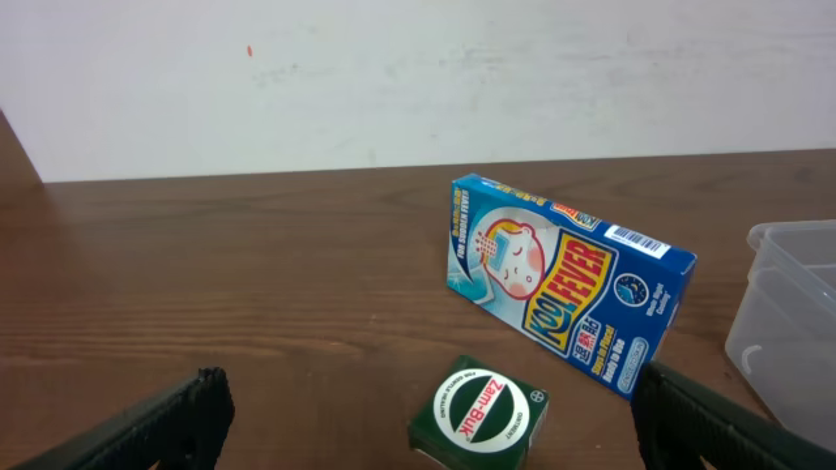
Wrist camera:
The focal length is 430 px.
hmm, the blue carton at pixel column 567, row 274... left of my hand or right?
(a) right
(b) left
=> a
What's the remaining forward stroke to the blue carton at pixel column 567, row 274?
(a) 0.173 m
(b) 0.431 m
(c) 0.273 m
=> a
